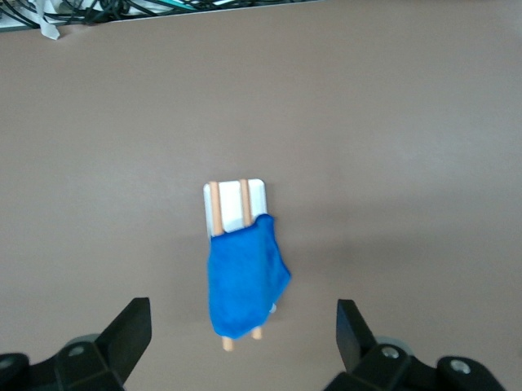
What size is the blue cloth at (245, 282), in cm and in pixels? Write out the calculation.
Physical size: about 14.7 cm
Endpoints: (231, 232), (258, 325)
Size in the image = sqrt((258 - 231)^2 + (325 - 232)^2) = 97 px
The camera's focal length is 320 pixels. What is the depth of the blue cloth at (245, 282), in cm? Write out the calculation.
Depth = focal length * physical size / size in the image = 320 * 14.7 / 97 = 48.5 cm
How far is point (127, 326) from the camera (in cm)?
12.7
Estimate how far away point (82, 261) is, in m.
0.579
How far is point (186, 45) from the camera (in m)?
0.580
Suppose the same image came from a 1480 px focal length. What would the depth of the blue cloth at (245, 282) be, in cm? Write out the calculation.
Depth = focal length * physical size / size in the image = 1480 * 14.7 / 97 = 224.3 cm
